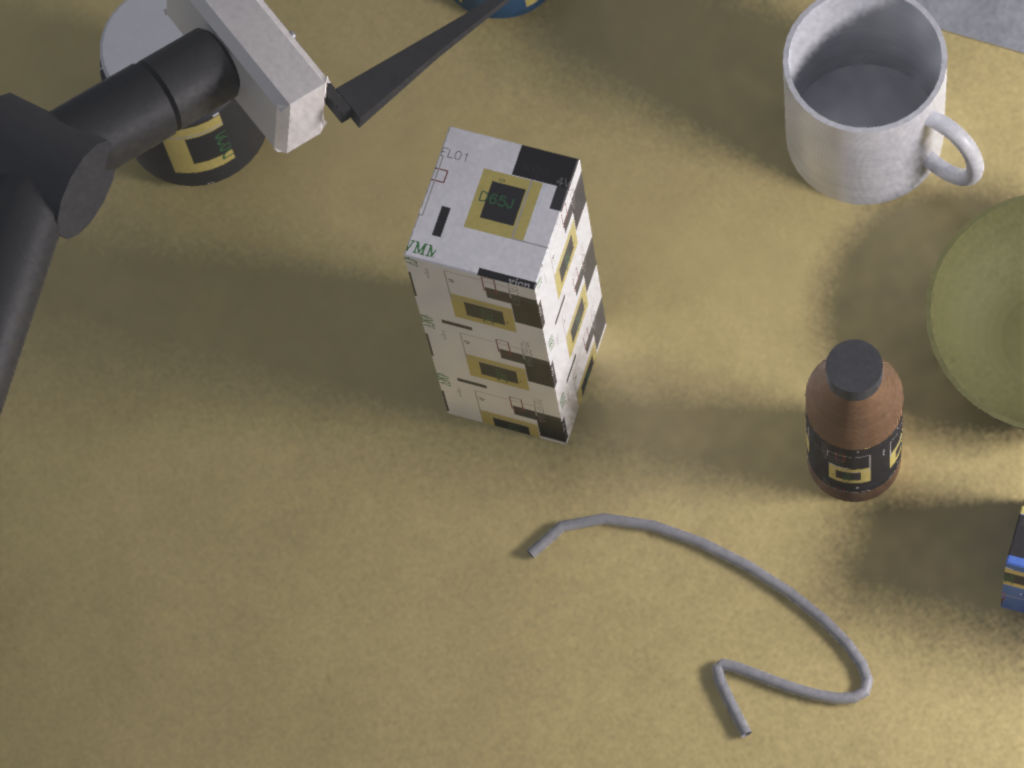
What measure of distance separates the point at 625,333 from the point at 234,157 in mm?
250

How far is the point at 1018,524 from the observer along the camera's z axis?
1.957 m

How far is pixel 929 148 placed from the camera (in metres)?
2.085

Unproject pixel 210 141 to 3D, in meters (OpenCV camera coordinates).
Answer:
(-0.172, -0.139, 2.102)

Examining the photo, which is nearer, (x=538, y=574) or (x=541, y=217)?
(x=541, y=217)

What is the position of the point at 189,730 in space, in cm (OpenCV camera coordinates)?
(-17.8, 19.2, 203.4)

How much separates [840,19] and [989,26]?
2.733 ft

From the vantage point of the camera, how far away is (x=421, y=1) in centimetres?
218.9

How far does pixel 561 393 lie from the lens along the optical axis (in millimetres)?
2018

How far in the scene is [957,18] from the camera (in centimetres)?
290.0

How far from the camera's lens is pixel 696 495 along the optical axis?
2.059m

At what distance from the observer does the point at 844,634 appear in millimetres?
2016

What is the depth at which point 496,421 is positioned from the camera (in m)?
2.076

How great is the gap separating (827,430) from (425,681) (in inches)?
10.50

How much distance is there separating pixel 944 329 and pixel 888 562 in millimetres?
135

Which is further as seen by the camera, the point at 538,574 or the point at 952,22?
the point at 952,22
